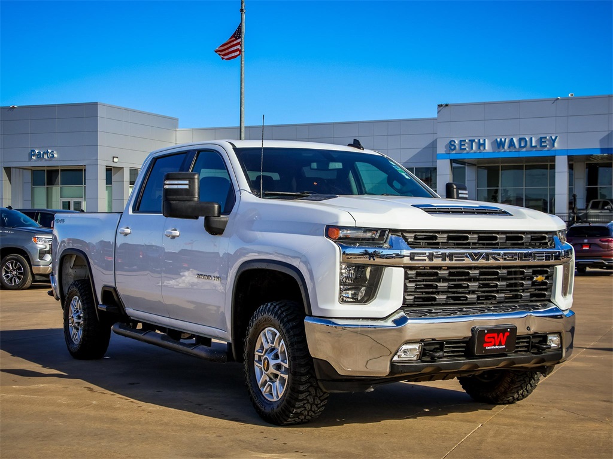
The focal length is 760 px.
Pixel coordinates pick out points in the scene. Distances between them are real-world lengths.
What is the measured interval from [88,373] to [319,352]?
340cm

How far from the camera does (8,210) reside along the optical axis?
17.0 metres

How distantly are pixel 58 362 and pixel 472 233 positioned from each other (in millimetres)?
4843

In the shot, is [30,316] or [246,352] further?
[30,316]

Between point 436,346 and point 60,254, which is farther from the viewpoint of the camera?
point 60,254

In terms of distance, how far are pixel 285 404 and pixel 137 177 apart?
3.40 meters

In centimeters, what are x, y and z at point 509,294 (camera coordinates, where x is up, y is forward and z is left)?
(-44, 510, -136)

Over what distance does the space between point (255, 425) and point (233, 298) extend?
3.00 feet

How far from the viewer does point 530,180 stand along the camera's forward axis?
43250mm

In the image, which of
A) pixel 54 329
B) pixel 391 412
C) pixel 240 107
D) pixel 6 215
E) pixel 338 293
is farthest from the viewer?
pixel 240 107

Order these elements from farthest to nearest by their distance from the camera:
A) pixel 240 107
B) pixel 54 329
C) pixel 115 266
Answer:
pixel 240 107
pixel 54 329
pixel 115 266

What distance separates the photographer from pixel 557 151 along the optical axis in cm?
3816

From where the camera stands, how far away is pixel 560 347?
17.2ft

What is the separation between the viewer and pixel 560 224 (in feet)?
18.0

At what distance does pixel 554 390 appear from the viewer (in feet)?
22.0

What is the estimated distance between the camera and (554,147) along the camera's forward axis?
38219 mm

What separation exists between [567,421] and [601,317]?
7.04 metres

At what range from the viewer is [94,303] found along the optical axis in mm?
7809

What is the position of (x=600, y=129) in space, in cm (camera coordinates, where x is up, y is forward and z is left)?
(495, 3753, -1449)

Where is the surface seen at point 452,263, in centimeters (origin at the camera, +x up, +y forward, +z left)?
(-21, 480, -92)

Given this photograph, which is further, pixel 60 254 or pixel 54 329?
pixel 54 329

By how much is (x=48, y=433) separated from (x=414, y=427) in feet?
8.16

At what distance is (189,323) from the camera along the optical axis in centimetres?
622
